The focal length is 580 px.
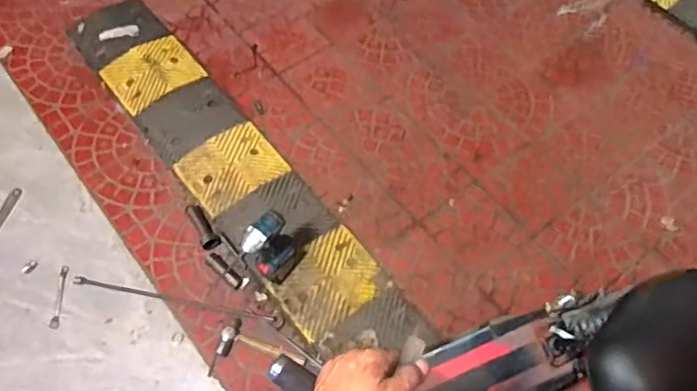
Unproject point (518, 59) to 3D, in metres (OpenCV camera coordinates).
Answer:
(0.609, -0.486, 2.139)

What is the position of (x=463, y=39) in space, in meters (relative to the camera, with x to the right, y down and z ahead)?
(0.413, -0.562, 2.153)

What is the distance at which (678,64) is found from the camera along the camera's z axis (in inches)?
84.18

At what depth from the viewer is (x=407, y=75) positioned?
205.5cm

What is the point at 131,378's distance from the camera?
1501 mm

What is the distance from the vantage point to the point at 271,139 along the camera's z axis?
6.217 ft

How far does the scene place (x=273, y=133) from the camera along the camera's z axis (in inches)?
74.92

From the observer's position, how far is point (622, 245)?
5.728 feet

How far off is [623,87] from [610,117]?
0.15 metres

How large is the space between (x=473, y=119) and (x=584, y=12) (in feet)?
2.25

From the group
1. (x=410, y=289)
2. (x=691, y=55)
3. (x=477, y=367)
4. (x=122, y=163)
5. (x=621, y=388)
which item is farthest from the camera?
(x=691, y=55)

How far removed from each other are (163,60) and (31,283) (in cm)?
86.1

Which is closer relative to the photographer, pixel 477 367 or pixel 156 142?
pixel 477 367

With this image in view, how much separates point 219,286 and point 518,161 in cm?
102.4

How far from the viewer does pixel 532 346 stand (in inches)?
52.93

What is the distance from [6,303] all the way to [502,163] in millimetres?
1552

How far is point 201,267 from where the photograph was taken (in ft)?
5.38

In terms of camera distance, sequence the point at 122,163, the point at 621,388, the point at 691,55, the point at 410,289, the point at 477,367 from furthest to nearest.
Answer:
the point at 691,55 → the point at 122,163 → the point at 410,289 → the point at 477,367 → the point at 621,388

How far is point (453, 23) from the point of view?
219.2cm

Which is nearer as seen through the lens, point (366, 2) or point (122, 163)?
point (122, 163)

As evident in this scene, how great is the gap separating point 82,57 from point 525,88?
1.56 m

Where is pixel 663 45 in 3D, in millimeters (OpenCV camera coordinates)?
(1138, -540, 2171)

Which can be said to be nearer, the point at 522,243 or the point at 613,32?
the point at 522,243
